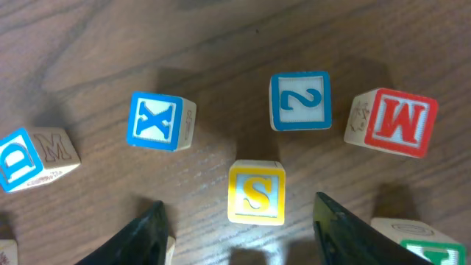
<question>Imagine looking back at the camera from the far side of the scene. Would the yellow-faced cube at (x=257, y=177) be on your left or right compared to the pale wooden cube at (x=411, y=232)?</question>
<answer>right</answer>
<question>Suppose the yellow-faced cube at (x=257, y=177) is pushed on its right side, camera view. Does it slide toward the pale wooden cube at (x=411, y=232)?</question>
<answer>no</answer>
